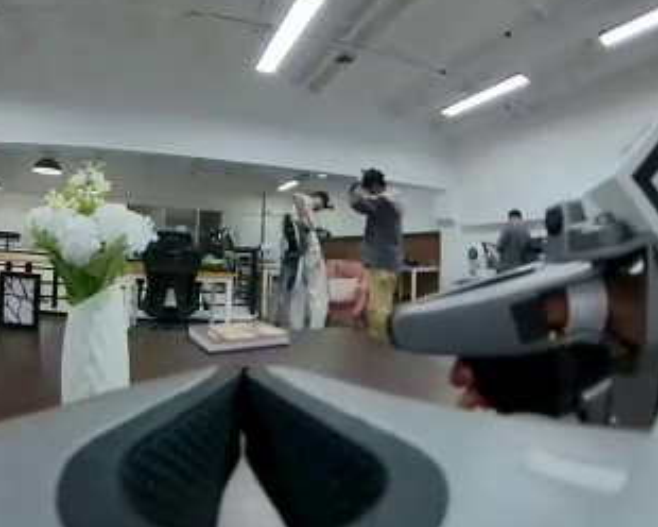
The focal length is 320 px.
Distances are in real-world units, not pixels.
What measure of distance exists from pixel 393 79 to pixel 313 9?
2.627 meters

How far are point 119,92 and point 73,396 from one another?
4208 mm

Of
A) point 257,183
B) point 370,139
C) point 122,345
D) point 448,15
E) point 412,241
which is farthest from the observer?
point 412,241

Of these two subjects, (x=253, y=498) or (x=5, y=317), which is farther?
(x=5, y=317)

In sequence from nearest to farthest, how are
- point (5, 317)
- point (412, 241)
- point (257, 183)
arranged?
point (5, 317), point (257, 183), point (412, 241)

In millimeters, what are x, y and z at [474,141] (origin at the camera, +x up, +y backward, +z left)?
(1952, -5247, -2541)

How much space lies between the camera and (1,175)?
3694 mm

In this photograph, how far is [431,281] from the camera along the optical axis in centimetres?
632.2

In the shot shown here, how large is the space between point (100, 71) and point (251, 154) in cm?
230.2

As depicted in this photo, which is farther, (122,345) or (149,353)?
(149,353)

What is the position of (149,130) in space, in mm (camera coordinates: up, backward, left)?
(1597, -3219, 2120)

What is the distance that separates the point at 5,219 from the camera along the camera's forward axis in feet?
13.089

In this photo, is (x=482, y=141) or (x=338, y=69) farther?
(x=482, y=141)

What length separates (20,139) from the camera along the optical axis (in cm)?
240.6

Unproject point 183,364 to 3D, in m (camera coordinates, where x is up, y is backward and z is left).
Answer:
(-0.223, -0.625, 0.293)

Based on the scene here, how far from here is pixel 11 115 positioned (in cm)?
231.1

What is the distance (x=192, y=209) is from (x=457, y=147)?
190.31 inches

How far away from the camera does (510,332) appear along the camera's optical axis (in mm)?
154

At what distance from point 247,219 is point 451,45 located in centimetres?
407.0

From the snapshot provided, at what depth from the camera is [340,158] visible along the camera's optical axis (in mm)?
4573

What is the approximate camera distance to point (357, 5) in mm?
2825

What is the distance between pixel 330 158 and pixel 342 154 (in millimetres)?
236

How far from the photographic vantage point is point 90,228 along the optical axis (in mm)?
212
